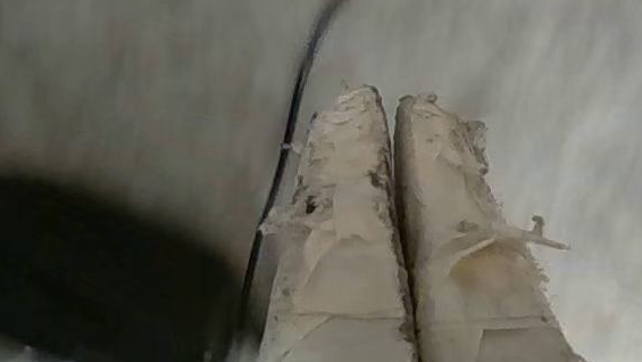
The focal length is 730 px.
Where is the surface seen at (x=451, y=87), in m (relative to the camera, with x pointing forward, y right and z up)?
(0.488, 0.087, 0.063)

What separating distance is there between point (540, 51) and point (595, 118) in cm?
6.5

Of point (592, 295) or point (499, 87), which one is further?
point (592, 295)

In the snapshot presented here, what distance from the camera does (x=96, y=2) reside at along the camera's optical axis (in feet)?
1.548

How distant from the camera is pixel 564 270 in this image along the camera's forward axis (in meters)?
0.565

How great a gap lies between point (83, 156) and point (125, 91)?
0.063 m

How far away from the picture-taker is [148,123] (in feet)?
1.685

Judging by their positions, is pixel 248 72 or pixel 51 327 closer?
pixel 51 327

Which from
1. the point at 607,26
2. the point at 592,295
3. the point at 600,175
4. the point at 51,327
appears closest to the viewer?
the point at 51,327

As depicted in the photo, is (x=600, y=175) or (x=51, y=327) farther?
(x=600, y=175)

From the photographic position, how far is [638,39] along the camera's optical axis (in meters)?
0.469

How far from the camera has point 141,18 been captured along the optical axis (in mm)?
476

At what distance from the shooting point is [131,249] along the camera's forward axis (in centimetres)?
44.2

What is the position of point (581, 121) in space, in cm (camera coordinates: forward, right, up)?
(49.7, 17.8, 4.1)

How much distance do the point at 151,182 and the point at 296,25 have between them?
0.162m

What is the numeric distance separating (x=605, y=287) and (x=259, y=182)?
28.3 centimetres

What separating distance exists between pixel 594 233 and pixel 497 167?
0.098 meters

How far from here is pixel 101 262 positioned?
15.20 inches

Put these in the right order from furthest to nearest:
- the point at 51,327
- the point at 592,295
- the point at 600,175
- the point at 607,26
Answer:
the point at 592,295
the point at 600,175
the point at 607,26
the point at 51,327

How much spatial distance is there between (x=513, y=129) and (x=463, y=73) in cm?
5.5

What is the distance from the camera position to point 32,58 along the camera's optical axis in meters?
0.492

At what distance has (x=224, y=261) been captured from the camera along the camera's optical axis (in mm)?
543

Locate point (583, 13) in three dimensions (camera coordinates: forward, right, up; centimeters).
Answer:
(46.2, 16.7, 10.7)
